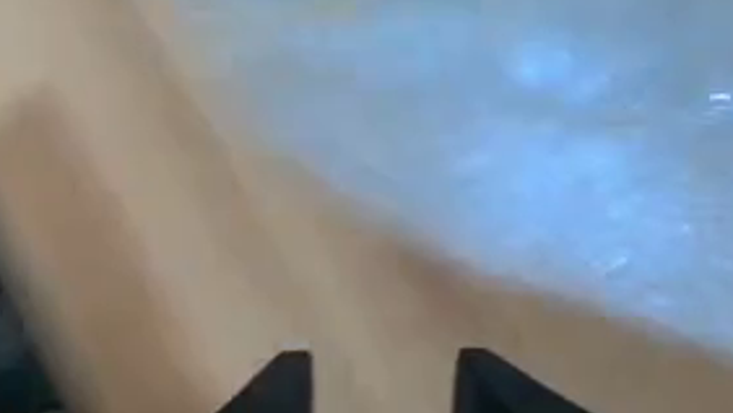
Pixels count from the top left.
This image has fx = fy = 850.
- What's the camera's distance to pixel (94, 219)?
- 289mm.
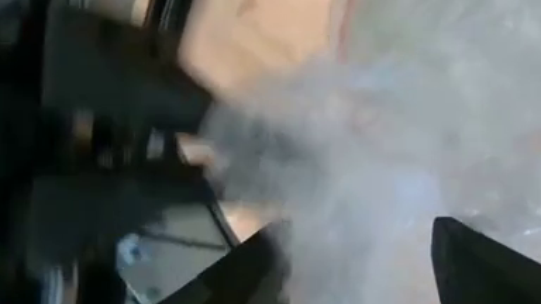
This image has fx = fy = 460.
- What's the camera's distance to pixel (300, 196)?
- 130mm.
